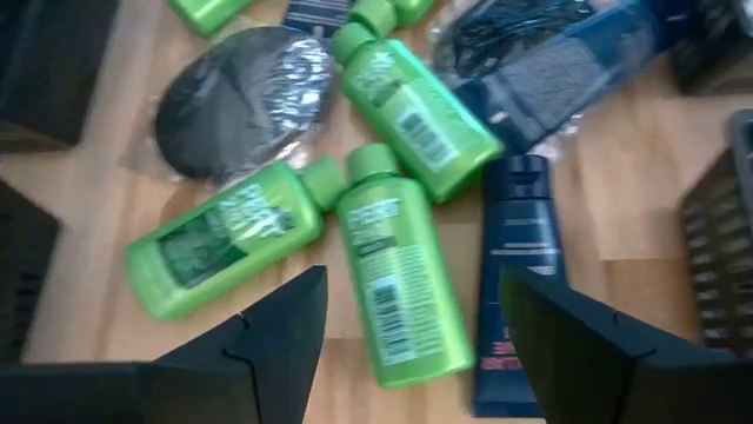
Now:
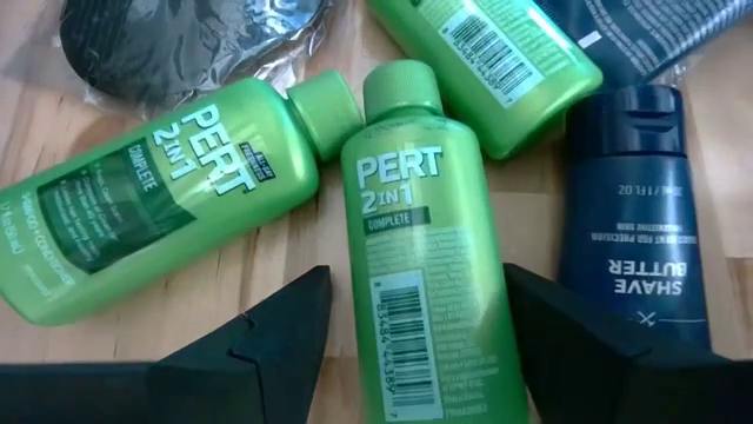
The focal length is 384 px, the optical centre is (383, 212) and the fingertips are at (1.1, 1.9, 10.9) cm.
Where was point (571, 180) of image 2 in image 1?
[486, 215]
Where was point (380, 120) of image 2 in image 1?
[359, 184]
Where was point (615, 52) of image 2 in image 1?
[513, 125]
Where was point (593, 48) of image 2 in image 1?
[500, 124]
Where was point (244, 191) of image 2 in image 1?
[276, 236]
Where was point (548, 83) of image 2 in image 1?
[462, 155]
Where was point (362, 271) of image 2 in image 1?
[360, 280]
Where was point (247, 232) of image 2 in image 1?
[279, 261]
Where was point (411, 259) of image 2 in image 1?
[388, 268]
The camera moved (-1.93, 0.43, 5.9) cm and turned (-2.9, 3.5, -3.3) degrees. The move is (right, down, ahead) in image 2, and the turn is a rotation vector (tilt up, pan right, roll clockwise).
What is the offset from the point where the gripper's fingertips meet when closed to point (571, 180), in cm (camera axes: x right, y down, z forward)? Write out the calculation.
Same point in image 1: (486, 215)
Lens distortion: small
With the camera's turn undone = (486, 215) rotated by (2.9, -3.5, 3.3) degrees = (462, 201)
Parallax in x = 462 - 571 = -109 px
Pixels from centre = 462 - 383 = 79 px
Depth = (focal length * move right - pixels from centre * move ahead) / parallax = (384 * (-1.93) - 79 * 5.9) / (-109) = (-741.12 - 466.1) / (-109) = -1207.22 / (-109) = 11.1 cm
Right of the camera = (x - centre x) * depth / focal length = (571 - 383) * 11.1 / 384 = 5.4 cm
Down from the camera = (y - centre y) * depth / focal length = (180 - 212) * 11.1 / 384 = -0.9 cm
Offset = (right, down, depth) - fingertips = (5.4, -0.9, 11.1) - (1.1, 1.9, 10.9) = (4.3, -2.8, 0.2) cm
Between the fingers? no
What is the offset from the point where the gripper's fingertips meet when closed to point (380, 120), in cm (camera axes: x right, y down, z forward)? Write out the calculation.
Same point in image 1: (359, 184)
Lens distortion: small
With the camera's turn undone = (359, 184) rotated by (2.9, -3.5, 3.3) degrees = (337, 162)
Parallax in x = 337 - 380 = -43 px
Pixels from centre = 337 - 383 = -46 px
Depth = (focal length * move right - pixels from centre * move ahead) / parallax = (384 * (-1.93) - (-46) * 5.9) / (-43) = (-741.12 - (-271.4)) / (-43) = -469.72 / (-43) = 10.9 cm
Right of the camera = (x - centre x) * depth / focal length = (380 - 383) * 10.9 / 384 = -0.1 cm
Down from the camera = (y - centre y) * depth / focal length = (120 - 212) * 10.9 / 384 = -2.6 cm
Offset = (right, down, depth) - fingertips = (-0.1, -2.6, 10.9) - (1.1, 1.9, 10.9) = (-1.2, -4.5, 0.0) cm
Between the fingers? no
